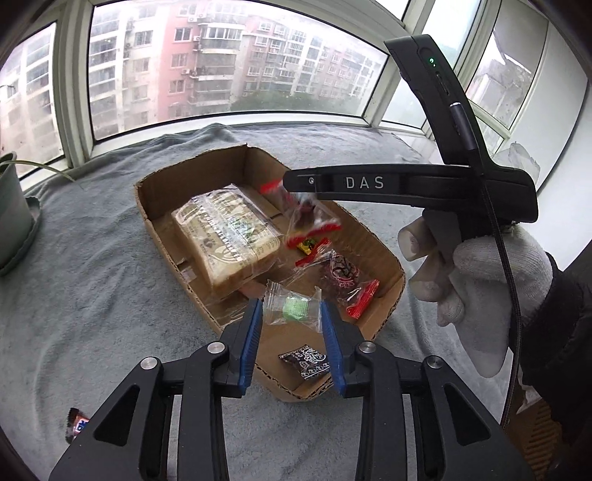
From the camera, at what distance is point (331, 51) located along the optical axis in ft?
1.44

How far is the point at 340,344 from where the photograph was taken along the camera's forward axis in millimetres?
79

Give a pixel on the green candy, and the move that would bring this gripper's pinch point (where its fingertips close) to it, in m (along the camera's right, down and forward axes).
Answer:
[294, 307], offset (0.002, -0.001, -0.009)

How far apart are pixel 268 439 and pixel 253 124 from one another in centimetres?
55.4

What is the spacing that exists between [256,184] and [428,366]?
0.29 metres

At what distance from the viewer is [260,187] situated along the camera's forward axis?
0.31 metres

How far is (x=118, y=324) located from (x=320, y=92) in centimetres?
69.3

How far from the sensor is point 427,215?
106 mm

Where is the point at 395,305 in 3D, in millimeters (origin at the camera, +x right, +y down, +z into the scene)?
(87, 50, 172)

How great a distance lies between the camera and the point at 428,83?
7.5cm

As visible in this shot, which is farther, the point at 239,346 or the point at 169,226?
the point at 169,226

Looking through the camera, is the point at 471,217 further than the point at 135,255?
No

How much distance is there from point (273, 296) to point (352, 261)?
14.9 cm

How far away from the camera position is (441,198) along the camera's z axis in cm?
8.4

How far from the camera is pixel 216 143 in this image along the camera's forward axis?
15.38 inches

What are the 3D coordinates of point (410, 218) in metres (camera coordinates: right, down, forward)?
(0.230, -0.054, 0.396)

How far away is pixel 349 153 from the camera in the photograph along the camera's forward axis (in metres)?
0.51

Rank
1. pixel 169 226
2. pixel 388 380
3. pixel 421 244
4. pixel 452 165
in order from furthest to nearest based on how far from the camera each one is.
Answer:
pixel 169 226
pixel 421 244
pixel 452 165
pixel 388 380
